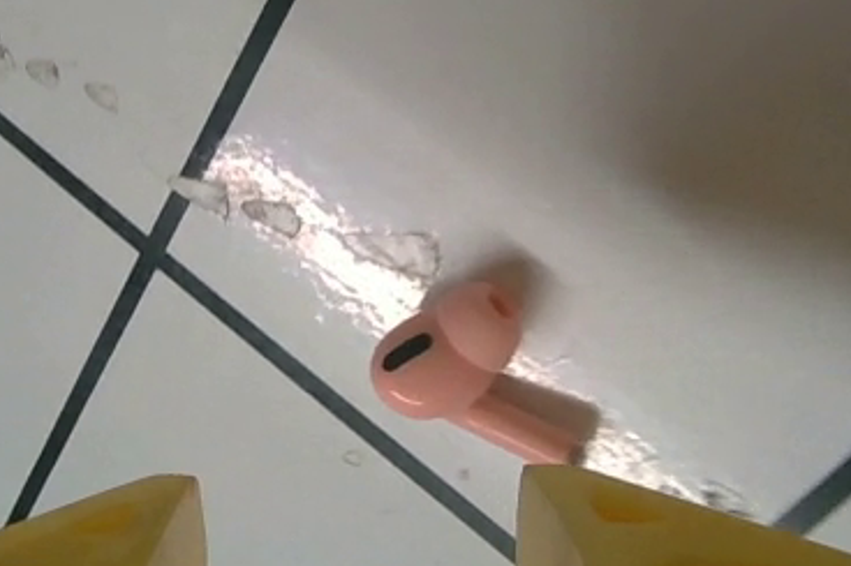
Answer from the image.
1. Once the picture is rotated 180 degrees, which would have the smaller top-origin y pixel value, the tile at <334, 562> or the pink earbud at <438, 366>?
The tile.
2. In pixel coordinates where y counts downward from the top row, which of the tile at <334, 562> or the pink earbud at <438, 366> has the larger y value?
The tile.
